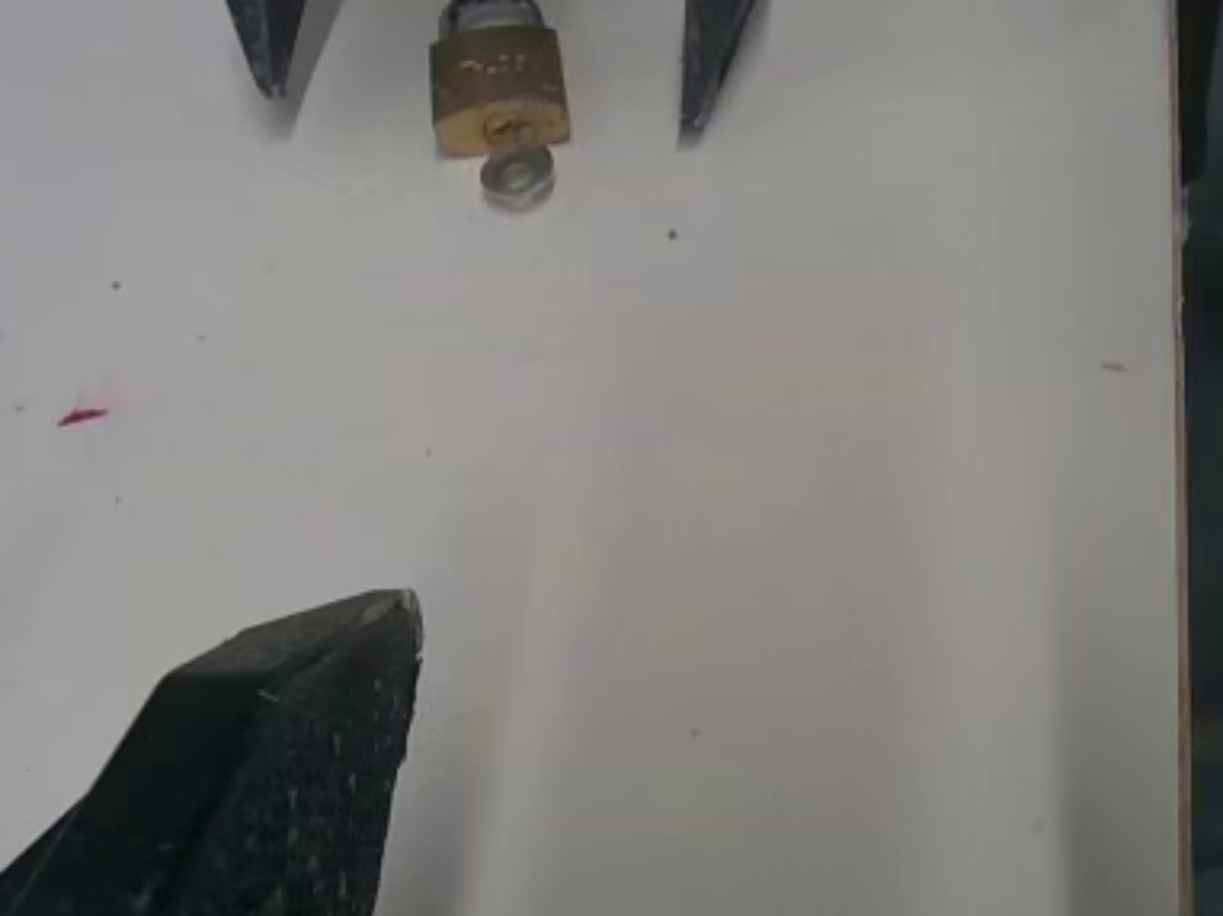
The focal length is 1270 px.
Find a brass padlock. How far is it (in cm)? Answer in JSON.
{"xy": [497, 68], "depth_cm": 21.5}
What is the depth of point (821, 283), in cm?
20.0
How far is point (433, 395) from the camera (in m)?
0.190
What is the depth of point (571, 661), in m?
0.164
